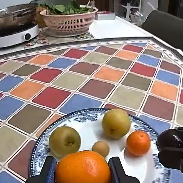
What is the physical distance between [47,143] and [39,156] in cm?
2.8

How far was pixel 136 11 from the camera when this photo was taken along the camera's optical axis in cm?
202.8

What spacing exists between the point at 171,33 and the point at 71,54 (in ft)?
1.654

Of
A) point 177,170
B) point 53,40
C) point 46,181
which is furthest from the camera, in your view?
point 53,40

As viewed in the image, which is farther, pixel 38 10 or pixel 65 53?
pixel 38 10

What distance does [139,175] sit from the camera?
243mm

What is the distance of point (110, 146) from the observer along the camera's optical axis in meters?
0.289

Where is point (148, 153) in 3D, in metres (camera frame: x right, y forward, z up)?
(0.094, 0.274, -0.099)

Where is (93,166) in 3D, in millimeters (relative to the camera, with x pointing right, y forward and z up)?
(2, 97, -43)

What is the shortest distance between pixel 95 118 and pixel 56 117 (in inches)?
3.06

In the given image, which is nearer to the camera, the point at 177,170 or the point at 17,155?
the point at 177,170

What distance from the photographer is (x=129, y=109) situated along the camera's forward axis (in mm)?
373

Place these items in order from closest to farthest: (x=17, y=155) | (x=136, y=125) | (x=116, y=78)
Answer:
(x=17, y=155), (x=136, y=125), (x=116, y=78)

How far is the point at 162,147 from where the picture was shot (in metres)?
0.141

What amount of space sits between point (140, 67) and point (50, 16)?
0.401m

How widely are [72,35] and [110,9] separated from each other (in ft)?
5.727

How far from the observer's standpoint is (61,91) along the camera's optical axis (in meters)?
0.419

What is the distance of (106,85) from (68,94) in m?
0.095

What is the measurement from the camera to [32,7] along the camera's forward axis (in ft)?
2.067

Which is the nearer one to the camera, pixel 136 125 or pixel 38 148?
pixel 38 148

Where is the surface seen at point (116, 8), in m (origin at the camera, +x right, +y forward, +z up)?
(0.332, 2.186, 1.098)

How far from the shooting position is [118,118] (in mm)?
286

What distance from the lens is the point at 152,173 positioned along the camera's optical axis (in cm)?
24.0
